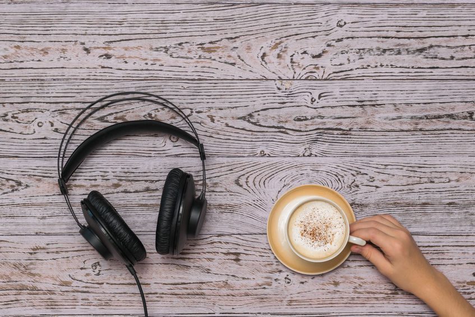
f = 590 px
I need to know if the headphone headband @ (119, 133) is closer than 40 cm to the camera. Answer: no
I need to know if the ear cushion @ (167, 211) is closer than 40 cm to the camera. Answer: no
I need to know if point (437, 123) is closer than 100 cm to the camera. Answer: yes
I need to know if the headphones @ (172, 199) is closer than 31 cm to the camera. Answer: no
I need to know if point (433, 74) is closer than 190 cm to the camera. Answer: yes
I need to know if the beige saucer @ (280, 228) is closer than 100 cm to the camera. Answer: yes
